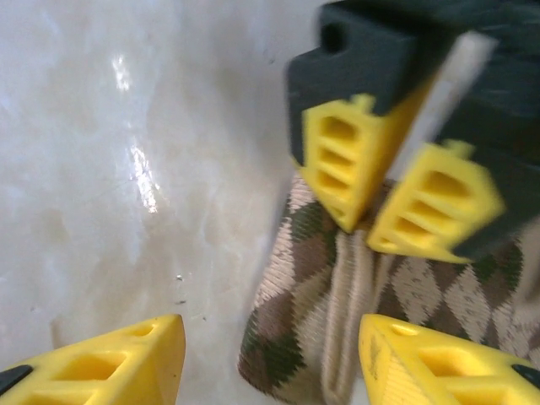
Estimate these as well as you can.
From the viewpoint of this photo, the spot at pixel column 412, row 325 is 81 millimeters away.
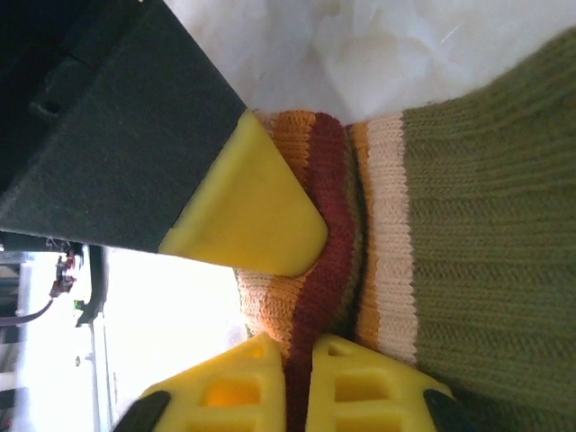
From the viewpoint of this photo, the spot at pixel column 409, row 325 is 84 millimeters away.
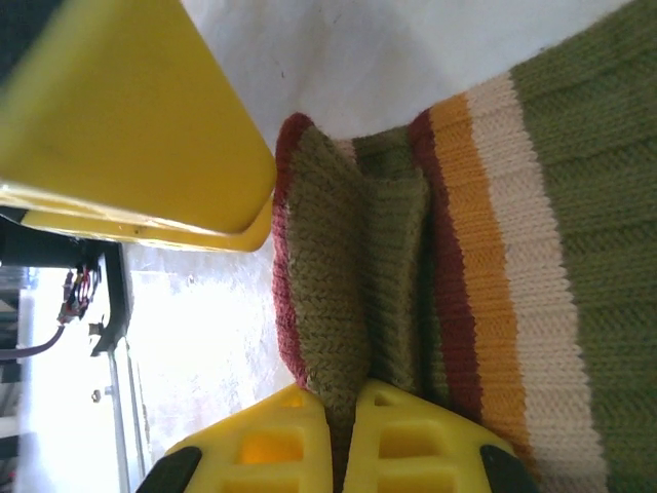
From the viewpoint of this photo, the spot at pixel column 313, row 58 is 142 millimeters away.
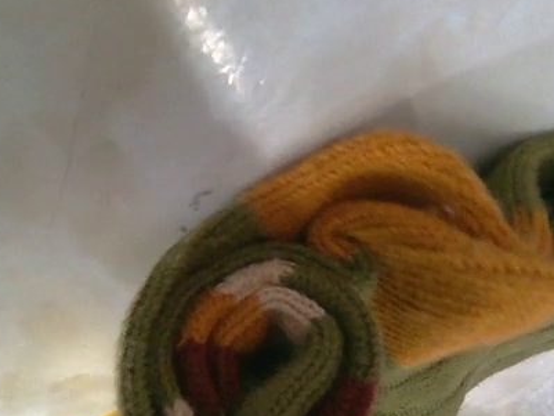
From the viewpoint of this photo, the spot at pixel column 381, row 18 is 67 millimeters away.
